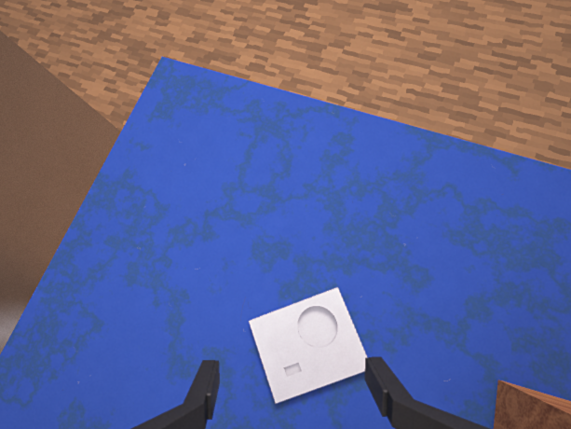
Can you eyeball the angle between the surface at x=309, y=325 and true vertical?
90°.
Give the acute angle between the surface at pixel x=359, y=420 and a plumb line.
90°.
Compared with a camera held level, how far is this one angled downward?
76°.
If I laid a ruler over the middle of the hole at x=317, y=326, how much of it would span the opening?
1 inch.
